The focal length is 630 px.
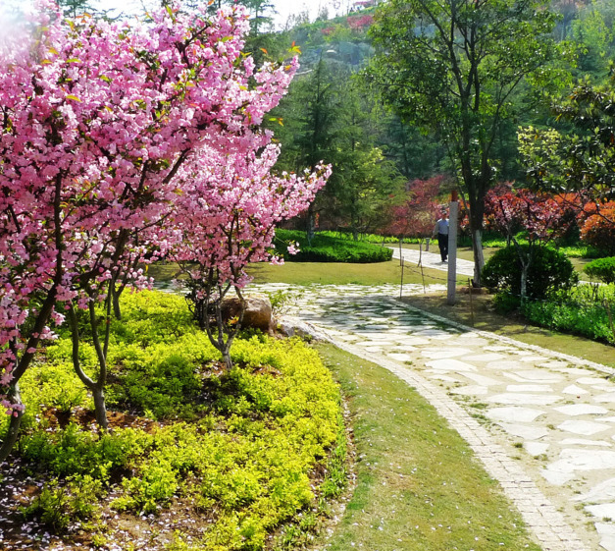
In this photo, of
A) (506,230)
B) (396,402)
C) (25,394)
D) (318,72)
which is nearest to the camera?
(25,394)

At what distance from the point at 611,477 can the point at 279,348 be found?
14.8ft

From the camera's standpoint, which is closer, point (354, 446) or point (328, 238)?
point (354, 446)

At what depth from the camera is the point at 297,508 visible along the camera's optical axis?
4.91 m

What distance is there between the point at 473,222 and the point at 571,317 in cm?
505

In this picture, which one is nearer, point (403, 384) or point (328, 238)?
point (403, 384)

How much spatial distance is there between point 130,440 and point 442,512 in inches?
104

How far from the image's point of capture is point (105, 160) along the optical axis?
3.33 meters

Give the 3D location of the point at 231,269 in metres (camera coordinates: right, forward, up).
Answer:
(-0.90, 7.62, 0.07)

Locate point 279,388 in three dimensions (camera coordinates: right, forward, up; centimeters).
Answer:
(-32, 720, -129)

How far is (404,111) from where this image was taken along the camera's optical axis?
54.9 feet

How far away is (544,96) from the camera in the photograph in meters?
16.2

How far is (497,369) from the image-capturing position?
9.46m

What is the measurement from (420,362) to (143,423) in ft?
16.9

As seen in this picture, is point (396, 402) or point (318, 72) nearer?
point (396, 402)

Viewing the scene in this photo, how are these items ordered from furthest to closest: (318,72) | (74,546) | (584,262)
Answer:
(318,72)
(584,262)
(74,546)

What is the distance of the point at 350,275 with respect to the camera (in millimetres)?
20823

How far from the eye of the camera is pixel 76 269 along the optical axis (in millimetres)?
3866

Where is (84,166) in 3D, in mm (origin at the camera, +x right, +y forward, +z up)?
(-1112, 3236, 544)

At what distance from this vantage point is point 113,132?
130 inches

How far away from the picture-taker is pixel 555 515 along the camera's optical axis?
16.7 ft

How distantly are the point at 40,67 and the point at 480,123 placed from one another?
14542 millimetres

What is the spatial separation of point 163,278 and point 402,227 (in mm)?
17399
